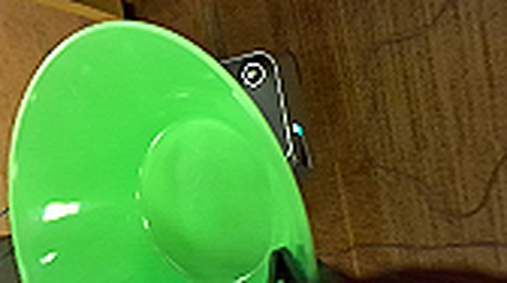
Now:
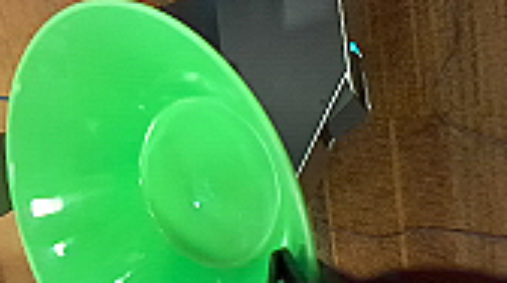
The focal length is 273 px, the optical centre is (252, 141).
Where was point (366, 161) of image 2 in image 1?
[321, 194]
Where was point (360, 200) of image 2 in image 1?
[319, 225]
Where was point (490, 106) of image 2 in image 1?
[402, 153]
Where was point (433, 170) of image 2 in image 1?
[368, 199]
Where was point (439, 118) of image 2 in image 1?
[368, 162]
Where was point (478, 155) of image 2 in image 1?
[398, 188]
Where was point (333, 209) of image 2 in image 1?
hidden
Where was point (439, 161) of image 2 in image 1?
[372, 193]
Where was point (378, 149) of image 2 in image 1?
[329, 185]
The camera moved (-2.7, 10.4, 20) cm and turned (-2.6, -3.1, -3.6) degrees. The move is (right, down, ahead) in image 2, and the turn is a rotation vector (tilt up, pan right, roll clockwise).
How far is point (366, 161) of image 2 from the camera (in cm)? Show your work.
In image 1: (321, 194)
Lens distortion: small
Without the rotation = (321, 194) rotated by (2.6, 3.1, 3.6) degrees = (333, 187)
Shift in x = 333 − 366 = -33 px
Pixels from centre = 333 − 252 = 81 px
Depth = (focal length × move right − pixels from centre × move ahead) / shift = (273 × (-2.7) − 81 × 20) / (-33) = (-737.1 − 1620) / (-33) = -2357.1 / (-33) = 71.4 cm
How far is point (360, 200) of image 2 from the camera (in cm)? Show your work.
In image 1: (319, 225)
Lens distortion: small
Without the rotation = (319, 225) rotated by (2.6, 3.1, 3.6) degrees = (329, 217)
Shift in x = 329 − 360 = -31 px
Pixels from centre = 329 − 252 = 77 px
Depth = (focal length × move right − pixels from centre × move ahead) / shift = (273 × (-2.7) − 77 × 20) / (-31) = (-737.1 − 1540) / (-31) = -2277.1 / (-31) = 73.5 cm
